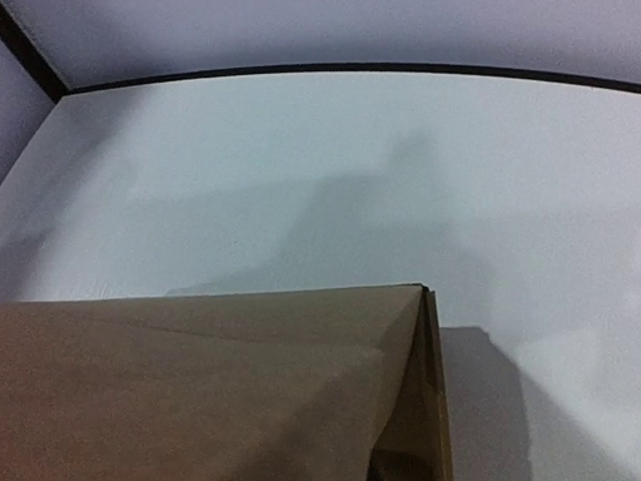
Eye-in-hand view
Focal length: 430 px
What is the distance between the camera and the point at (53, 137) (millimetres)?
549 millimetres

The point at (343, 85) nearer to the lens than the point at (597, 112)?
no

distance camera the point at (272, 233)
Answer in millimetres.
343 millimetres

Please compare the point at (316, 35) and the point at (435, 182) and say which is nearer to the camera.
the point at (435, 182)

Estimate depth: the point at (515, 243). Answer in millimetres.
281 millimetres

For the log: distance between the point at (316, 35) and the point at (515, 243) (millimetres)?
319 millimetres

How far is the point at (343, 85) from the point at (272, 233) (millimetres)?
174 millimetres

